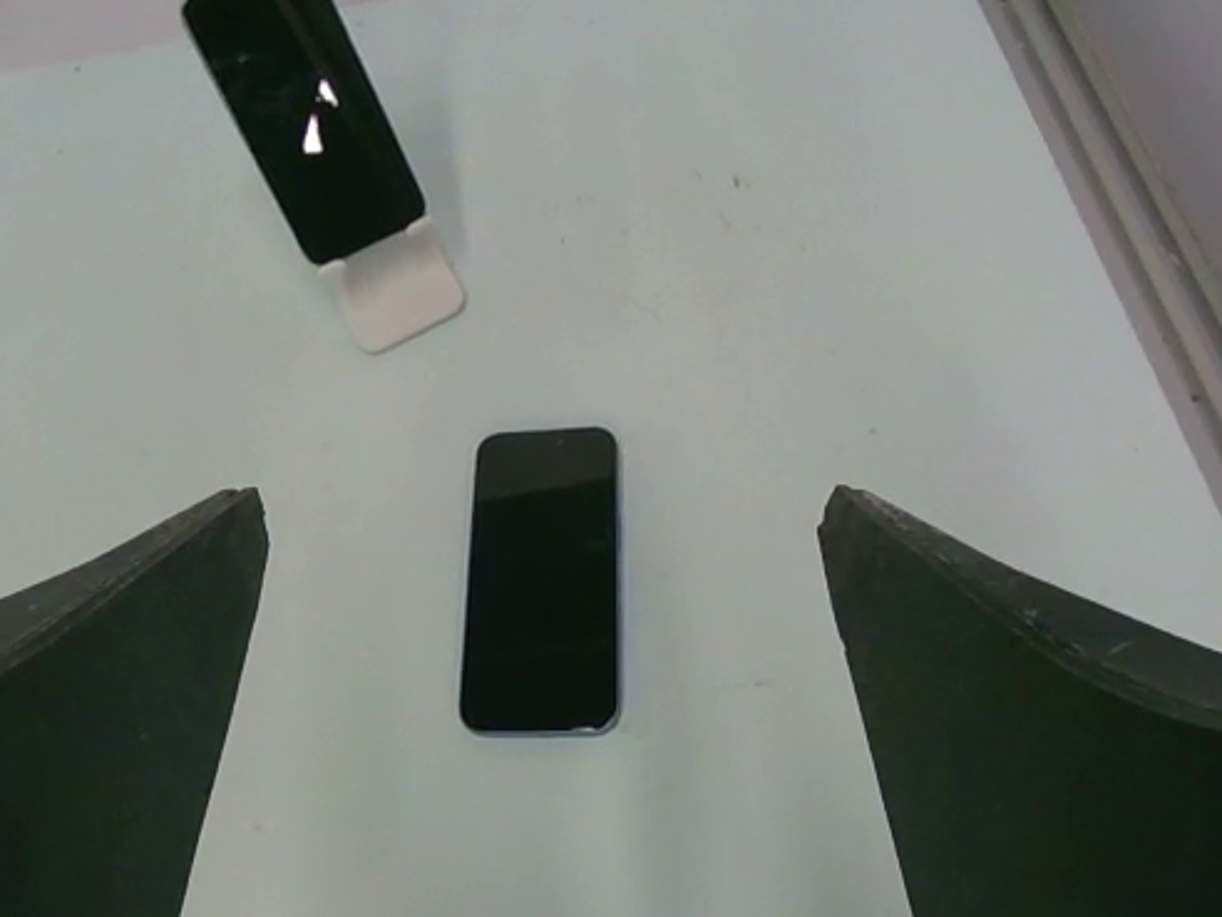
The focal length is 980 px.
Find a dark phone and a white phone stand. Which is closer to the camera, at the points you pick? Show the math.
Dark phone: at (269, 33), depth ≈ 46.7 cm
White phone stand: at (396, 287), depth ≈ 55.1 cm
Comparison: 46.7 < 55.1
Closer: dark phone
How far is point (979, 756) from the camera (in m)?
0.096
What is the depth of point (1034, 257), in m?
0.495
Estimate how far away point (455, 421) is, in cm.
50.6
